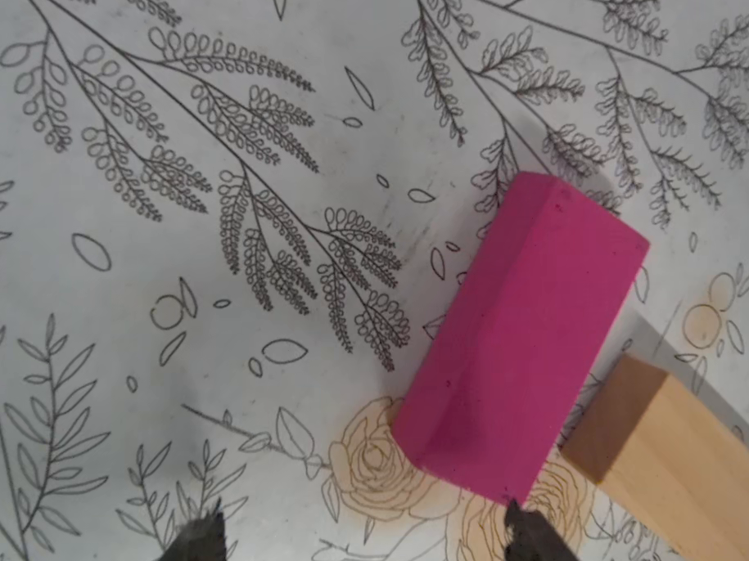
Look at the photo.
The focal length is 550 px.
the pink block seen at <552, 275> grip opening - 31mm.
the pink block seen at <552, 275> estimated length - 60mm.
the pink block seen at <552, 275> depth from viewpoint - 110mm.
